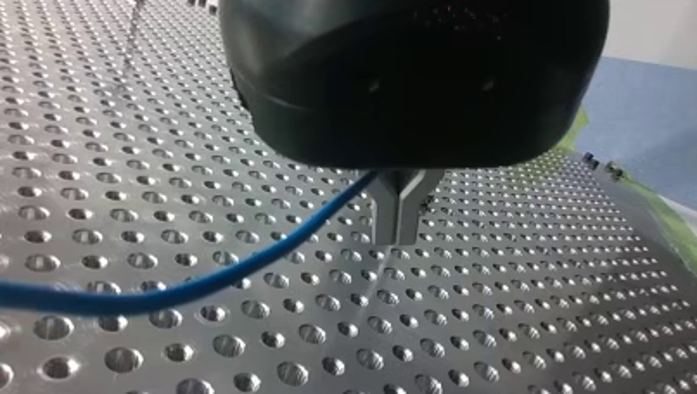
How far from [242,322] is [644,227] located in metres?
0.397

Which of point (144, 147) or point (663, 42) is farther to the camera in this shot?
point (663, 42)

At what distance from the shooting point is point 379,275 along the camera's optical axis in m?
0.215

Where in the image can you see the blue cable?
(196, 284)

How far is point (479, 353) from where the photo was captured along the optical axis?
18.9 cm

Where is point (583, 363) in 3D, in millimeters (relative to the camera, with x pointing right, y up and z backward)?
(94, -67, -208)

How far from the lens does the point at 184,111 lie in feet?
1.016

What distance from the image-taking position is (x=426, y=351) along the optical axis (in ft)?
0.587

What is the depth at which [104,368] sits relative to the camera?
0.128 metres

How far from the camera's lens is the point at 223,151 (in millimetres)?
277

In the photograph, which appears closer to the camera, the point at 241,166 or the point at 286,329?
the point at 286,329

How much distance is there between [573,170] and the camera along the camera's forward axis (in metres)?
0.555

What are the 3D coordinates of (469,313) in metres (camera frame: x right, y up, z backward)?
(0.049, -0.047, -0.212)

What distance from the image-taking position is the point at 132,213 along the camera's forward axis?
19.5cm

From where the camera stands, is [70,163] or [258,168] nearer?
[70,163]

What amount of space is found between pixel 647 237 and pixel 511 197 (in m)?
0.127

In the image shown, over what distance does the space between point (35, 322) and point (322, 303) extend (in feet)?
0.289
